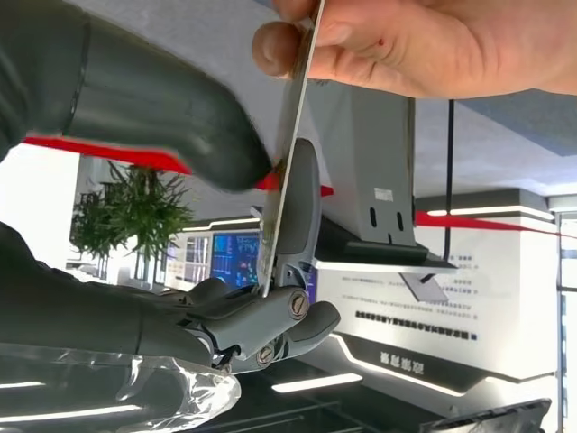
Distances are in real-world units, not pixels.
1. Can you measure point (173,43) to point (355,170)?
The distance is about 1.44 m.
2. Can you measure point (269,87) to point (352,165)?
The distance is about 1.62 m.
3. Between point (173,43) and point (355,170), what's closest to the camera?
Point (355,170), it seems.
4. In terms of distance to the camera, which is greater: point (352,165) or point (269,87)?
It's point (269,87).
